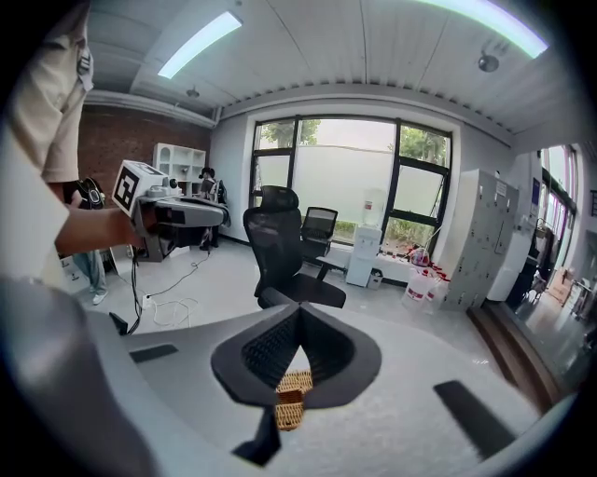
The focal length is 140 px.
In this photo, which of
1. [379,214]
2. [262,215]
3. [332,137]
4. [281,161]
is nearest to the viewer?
[262,215]

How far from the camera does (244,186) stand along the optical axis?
2.72 meters

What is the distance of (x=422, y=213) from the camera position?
1.89 m

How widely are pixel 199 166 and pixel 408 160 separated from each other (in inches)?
152.74

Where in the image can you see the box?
[293,392]

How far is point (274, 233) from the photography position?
0.94 meters

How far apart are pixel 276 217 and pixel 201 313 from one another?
126.1 cm

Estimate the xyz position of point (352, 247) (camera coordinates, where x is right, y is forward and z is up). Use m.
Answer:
(0.879, 2.310, -0.228)

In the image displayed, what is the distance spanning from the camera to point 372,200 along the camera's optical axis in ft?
5.38

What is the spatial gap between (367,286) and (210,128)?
175.20 inches

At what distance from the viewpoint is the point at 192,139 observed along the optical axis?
2231mm

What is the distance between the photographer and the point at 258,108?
6.812 ft

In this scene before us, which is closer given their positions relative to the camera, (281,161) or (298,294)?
(298,294)

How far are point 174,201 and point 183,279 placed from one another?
2.06 m

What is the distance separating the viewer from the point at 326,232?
207.2cm

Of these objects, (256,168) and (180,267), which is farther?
(256,168)

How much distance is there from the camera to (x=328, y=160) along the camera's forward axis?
224.8 cm

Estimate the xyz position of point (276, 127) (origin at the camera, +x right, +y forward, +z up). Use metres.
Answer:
(-0.479, 2.405, 2.144)
